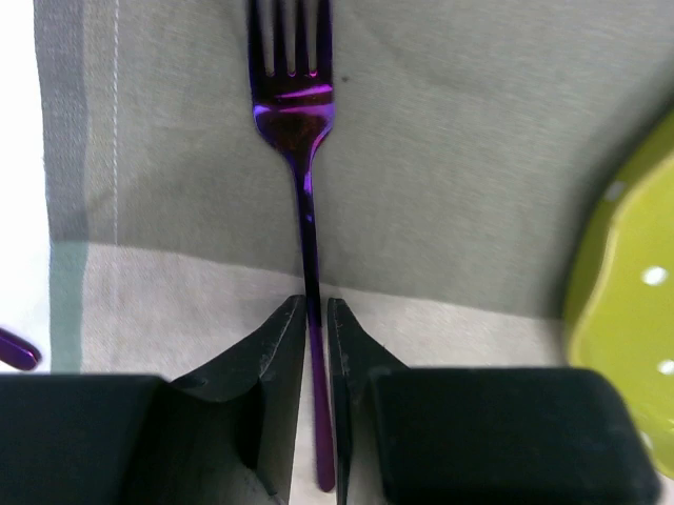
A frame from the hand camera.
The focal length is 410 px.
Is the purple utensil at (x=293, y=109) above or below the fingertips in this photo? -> The purple utensil at (x=293, y=109) appears above the fingertips in the photo.
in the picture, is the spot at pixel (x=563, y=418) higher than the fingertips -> No.
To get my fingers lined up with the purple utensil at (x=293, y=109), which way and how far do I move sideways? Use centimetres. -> Around 0.6 cm left.
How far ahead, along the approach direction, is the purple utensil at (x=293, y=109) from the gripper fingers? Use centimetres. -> It's 2.6 cm.
